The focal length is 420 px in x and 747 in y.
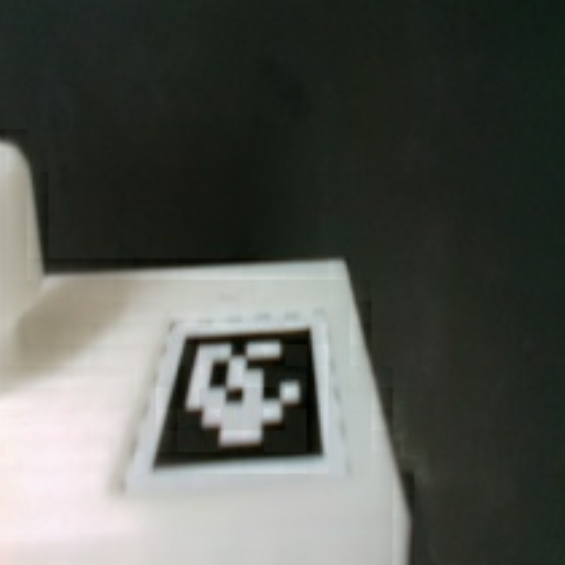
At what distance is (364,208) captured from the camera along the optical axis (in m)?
0.127

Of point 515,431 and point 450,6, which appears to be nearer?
point 450,6

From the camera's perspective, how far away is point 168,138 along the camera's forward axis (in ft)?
0.401

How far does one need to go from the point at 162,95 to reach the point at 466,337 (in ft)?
0.336

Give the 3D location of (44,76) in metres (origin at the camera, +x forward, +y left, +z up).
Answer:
(0.118, 0.065, 0.032)

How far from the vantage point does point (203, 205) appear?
0.415 ft

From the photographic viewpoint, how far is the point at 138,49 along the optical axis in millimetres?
117

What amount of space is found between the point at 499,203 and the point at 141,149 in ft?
0.349

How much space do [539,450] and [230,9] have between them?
13.0 cm

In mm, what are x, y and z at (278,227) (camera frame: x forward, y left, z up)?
(128, 1, 9)

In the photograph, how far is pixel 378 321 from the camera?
0.135 meters

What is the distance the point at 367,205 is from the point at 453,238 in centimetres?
2.8

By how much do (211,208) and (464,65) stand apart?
7.6 centimetres

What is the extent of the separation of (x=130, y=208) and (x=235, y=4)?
0.045 m

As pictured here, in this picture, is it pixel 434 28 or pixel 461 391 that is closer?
pixel 434 28

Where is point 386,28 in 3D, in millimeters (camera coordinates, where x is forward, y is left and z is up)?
(117, -29, 40)

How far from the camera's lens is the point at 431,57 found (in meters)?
0.119

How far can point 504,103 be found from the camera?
0.399 ft

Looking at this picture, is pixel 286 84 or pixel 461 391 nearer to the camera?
pixel 286 84

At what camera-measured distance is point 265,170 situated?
0.124 m

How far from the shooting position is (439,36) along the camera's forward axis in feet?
0.386
